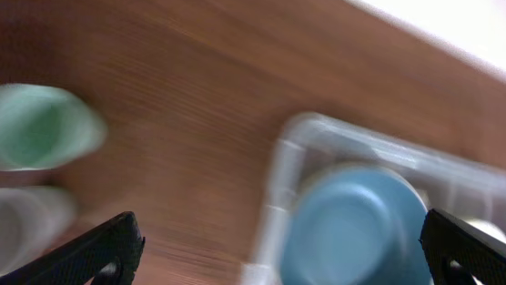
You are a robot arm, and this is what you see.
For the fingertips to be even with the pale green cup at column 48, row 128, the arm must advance 8.5 in.
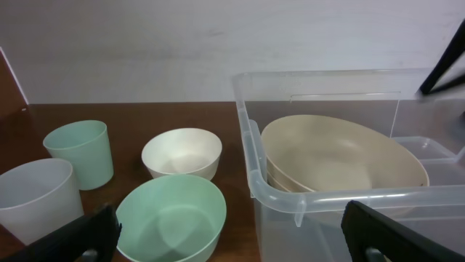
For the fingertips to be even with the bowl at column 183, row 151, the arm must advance 10.9 in.
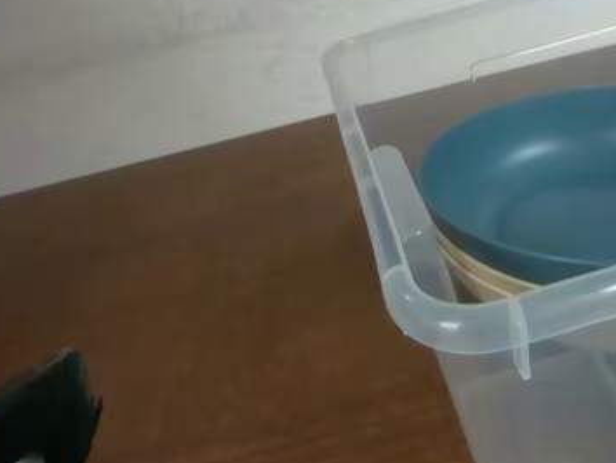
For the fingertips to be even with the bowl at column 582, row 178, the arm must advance 10.2 in.
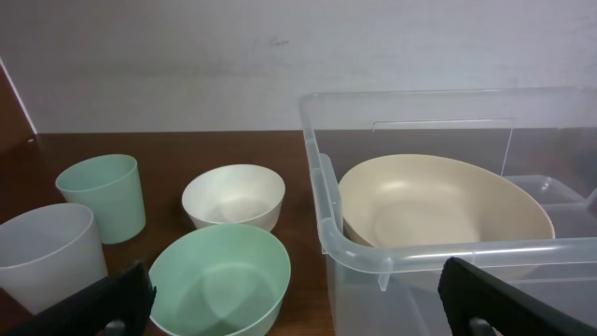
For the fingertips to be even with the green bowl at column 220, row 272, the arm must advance 6.2 in.
